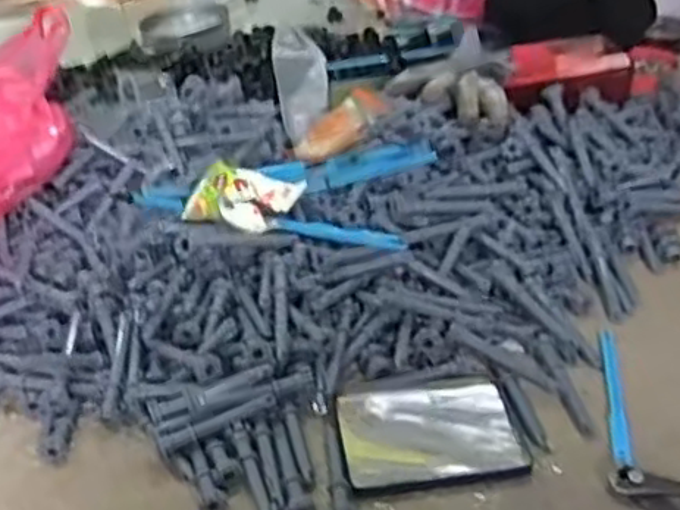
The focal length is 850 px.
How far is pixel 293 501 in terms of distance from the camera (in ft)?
1.847

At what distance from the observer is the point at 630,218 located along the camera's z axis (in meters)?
0.805

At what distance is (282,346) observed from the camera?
655 millimetres

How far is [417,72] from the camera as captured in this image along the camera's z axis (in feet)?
3.112

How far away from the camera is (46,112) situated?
0.781 metres

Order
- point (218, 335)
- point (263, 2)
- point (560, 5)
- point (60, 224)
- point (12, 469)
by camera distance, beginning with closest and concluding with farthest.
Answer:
point (12, 469), point (218, 335), point (60, 224), point (560, 5), point (263, 2)

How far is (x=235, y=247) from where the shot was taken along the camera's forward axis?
0.736m

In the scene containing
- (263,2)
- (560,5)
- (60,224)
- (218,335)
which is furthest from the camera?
(263,2)

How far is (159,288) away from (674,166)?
52.2cm

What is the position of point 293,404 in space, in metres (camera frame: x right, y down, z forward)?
(-0.036, 0.113, 0.635)

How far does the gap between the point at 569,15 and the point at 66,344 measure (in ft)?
2.375

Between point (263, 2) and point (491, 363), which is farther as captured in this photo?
point (263, 2)

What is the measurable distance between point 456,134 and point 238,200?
224 millimetres

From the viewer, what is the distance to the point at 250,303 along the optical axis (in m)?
0.703

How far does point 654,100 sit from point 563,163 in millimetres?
248

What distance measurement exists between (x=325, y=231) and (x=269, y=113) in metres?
0.228

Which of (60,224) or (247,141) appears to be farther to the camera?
(247,141)

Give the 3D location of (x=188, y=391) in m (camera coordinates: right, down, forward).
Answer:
(-0.113, 0.102, 0.624)

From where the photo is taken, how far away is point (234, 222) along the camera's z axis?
736 mm

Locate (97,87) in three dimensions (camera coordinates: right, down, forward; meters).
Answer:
(-0.284, -0.194, 0.995)

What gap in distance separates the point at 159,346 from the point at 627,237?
1.399 ft

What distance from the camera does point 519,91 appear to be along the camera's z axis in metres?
0.909

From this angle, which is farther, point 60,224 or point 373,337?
point 60,224
